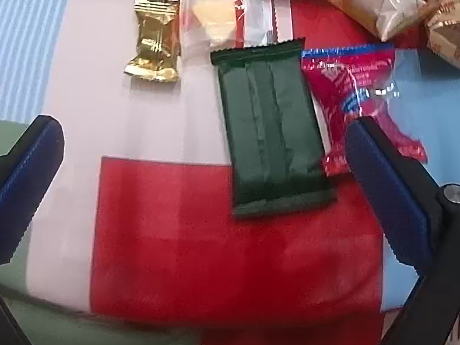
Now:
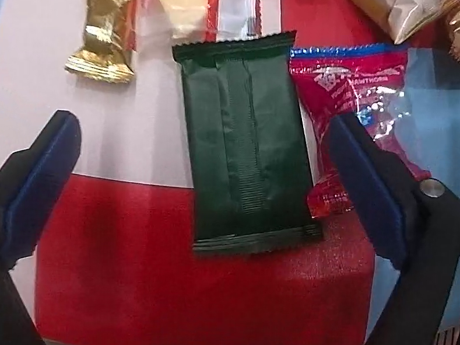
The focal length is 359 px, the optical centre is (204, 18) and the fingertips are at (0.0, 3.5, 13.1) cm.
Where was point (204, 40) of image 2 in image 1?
[235, 47]
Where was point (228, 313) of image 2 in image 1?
[263, 269]
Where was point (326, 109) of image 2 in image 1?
[332, 95]
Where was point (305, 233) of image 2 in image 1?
[323, 196]
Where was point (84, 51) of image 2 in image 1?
[139, 59]
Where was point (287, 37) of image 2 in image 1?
[298, 42]
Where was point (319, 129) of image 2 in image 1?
[327, 112]
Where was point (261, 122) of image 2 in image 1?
[282, 108]
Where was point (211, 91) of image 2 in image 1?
[242, 86]
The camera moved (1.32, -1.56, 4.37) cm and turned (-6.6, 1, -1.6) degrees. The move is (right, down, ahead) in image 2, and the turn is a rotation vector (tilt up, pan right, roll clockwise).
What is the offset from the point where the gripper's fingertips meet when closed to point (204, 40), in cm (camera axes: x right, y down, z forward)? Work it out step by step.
Same point in image 1: (235, 47)
Lens distortion: small
Without the rotation = (235, 47) rotated by (6.6, -1, 1.6) degrees = (228, 6)
Disparity in y = 6 - 40 = -34 px
Pixels from centre = 6 - 18 = -12 px
Depth = (focal length · move down - pixels from centre · move ahead) / disparity = (359 · (-1.56) - (-12) · 4.37) / (-34) = (-560.04 - (-52.44)) / (-34) = -507.6 / (-34) = 14.9 cm
Right of the camera = (x - centre x) · depth / focal length = (204 - 204) · 14.9 / 359 = 0.0 cm
Down from the camera = (y - centre y) · depth / focal length = (40 - 18) · 14.9 / 359 = 0.9 cm
From the fingertips = (right, down, depth) - fingertips = (0.0, 0.9, 14.9) - (0.0, 3.5, 13.1) = (0.0, -2.6, 1.8) cm
Is that point where the fingertips would close? no
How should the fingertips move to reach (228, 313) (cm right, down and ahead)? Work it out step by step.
Same point in image 1: (263, 269)
Lens distortion: too large to triangulate
Depth ≈ 11.3 cm
Right of the camera ≈ 1.0 cm
Down from the camera ≈ 12.4 cm
From the fingertips = (right, down, depth) - fingertips = (1.0, 12.4, 11.3) - (0.0, 3.5, 13.1) = (1.0, 8.9, -1.8) cm
Is that point where the fingertips would close? no
